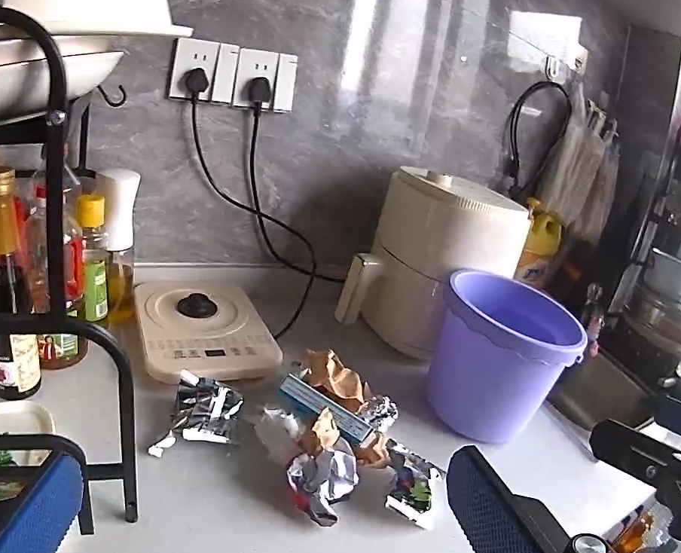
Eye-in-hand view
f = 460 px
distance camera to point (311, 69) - 645 millimeters
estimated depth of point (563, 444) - 585 millimeters
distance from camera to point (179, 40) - 536 millimeters
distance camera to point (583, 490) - 504 millimeters
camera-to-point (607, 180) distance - 943 millimeters
